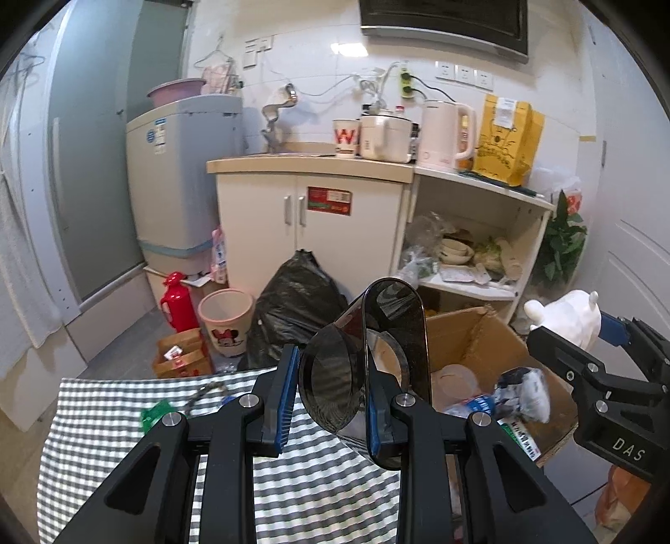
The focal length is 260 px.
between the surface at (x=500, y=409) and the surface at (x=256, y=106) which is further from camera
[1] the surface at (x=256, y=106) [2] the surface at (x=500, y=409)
[1] the surface at (x=256, y=106)
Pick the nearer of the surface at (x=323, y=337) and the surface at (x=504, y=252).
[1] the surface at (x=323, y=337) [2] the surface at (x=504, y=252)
[1] the surface at (x=323, y=337)
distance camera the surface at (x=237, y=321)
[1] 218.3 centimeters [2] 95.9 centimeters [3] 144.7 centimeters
[2] 95.9 centimeters
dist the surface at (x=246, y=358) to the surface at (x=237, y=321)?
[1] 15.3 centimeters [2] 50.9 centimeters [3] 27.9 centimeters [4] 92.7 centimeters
[1] 15.3 centimeters
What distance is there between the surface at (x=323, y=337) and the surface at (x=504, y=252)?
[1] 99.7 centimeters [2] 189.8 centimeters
[1] 99.7 centimeters
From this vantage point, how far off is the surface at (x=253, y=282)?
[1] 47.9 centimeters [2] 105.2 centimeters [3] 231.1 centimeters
[2] 105.2 centimeters
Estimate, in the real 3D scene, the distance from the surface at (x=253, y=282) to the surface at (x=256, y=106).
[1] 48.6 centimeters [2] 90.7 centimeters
[2] 90.7 centimeters
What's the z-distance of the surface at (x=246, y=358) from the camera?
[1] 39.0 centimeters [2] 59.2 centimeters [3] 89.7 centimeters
[3] 89.7 centimeters
